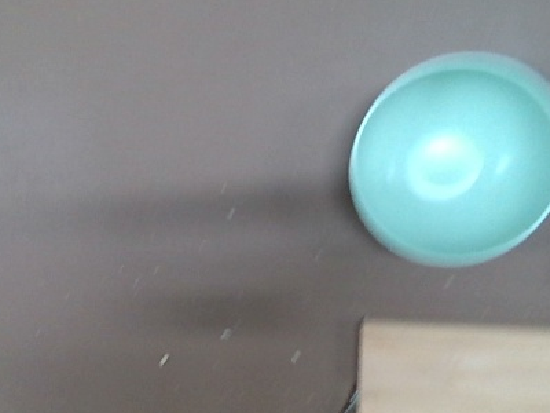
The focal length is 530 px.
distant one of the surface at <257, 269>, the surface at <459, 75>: the surface at <257, 269>
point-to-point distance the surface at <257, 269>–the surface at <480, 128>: 7.7 inches
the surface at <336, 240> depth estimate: 17.2 inches
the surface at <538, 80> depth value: 15.8 inches
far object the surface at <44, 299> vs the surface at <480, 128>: the surface at <44, 299>
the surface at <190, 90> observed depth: 17.4 inches
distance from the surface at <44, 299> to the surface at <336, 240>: 11.0 inches
